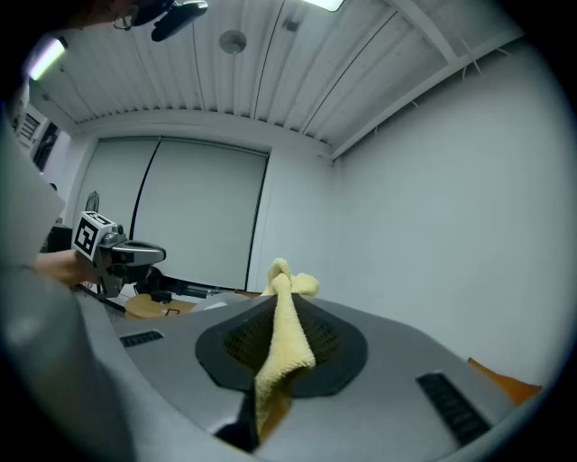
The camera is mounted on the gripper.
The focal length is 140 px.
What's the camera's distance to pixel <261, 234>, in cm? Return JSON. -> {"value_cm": 164.2}
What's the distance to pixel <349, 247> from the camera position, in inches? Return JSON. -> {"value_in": 61.5}
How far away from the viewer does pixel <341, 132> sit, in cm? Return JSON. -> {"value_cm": 166.3}
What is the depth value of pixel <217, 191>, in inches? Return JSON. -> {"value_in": 66.2}
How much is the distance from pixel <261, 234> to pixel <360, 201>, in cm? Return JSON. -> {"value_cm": 126.9}
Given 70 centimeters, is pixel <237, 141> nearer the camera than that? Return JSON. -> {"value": false}
